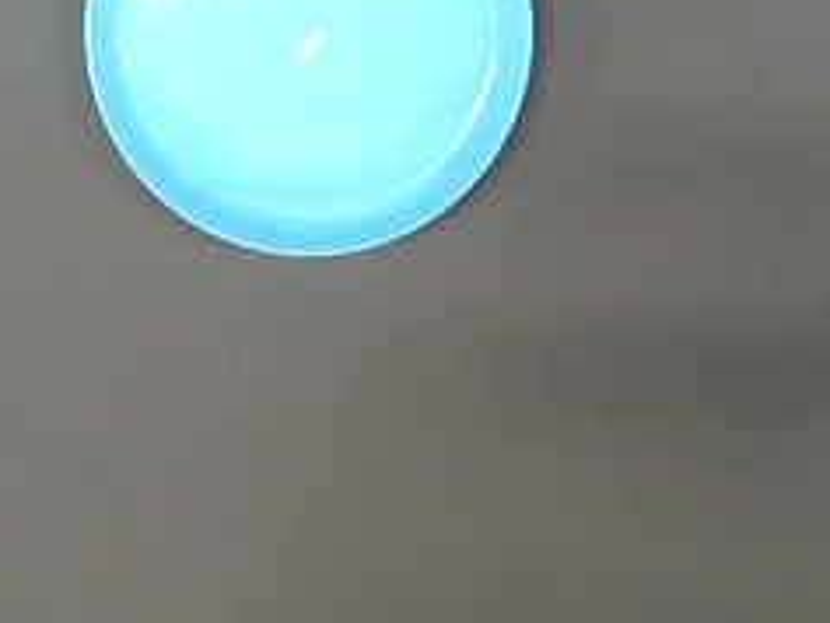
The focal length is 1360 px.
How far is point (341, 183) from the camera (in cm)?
58.2
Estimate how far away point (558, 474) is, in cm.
60.1
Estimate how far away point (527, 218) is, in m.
0.587
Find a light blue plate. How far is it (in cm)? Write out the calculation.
Pixel: (309, 1)
Opposite edges: (85, 29), (530, 29)
Size in the image = 530 - 85 = 445 px
True size ~ 18.4 cm
Distance from the camera = focal length * true size / size in the image = 1360 * 18.4 / 445 = 56.2 cm
